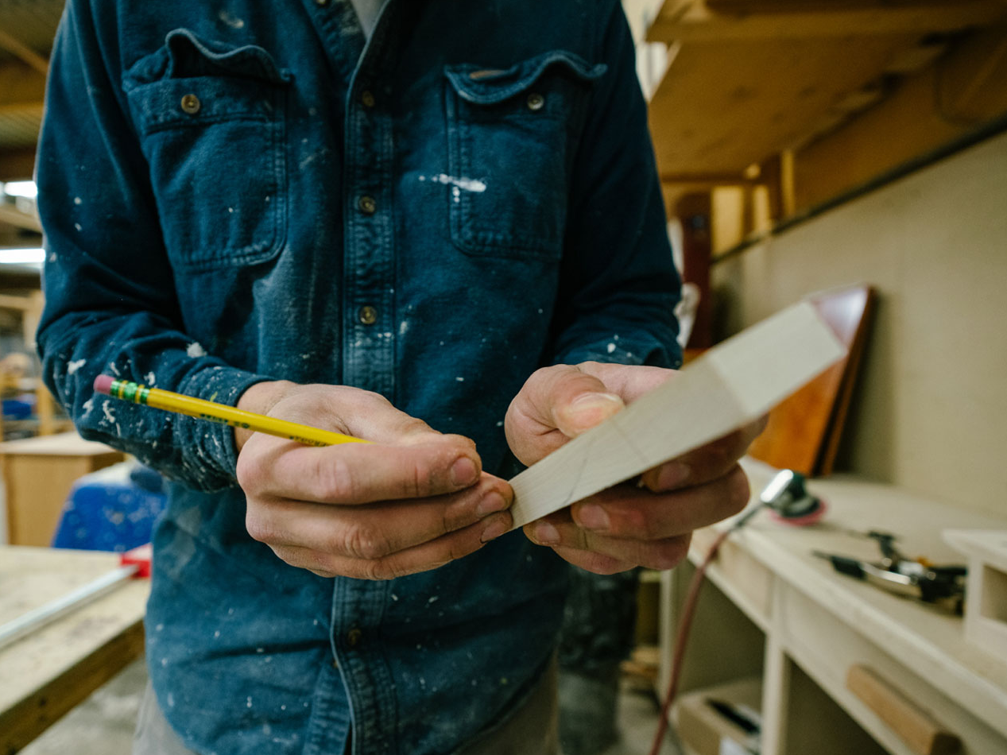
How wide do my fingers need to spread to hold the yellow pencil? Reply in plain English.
The width of the yellow pencil is 0.7 centimeters.
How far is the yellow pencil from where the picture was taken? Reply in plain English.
The scene depth at the yellow pencil is 28.6 centimeters.
